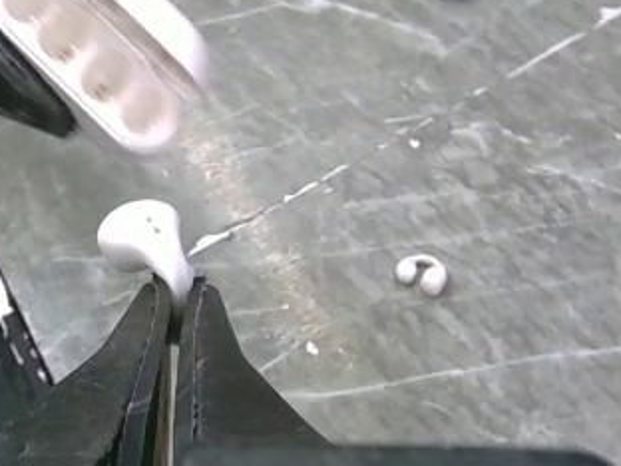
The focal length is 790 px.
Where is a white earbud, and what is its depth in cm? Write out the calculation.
Position in the image: (138, 239)
Edge pixels: (139, 269), (176, 213)
Span in pixels = √((176 - 139)² + (269 - 213)²) = 67 px
Actual span ≈ 1.3 cm
Depth = focal length · actual span / span in pixels = 790 · 1.3 / 67 = 15.3 cm
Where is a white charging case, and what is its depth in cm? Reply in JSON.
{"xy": [110, 42], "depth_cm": 22.1}
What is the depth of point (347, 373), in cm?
42.5
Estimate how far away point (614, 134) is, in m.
0.469
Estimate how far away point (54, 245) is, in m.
0.471
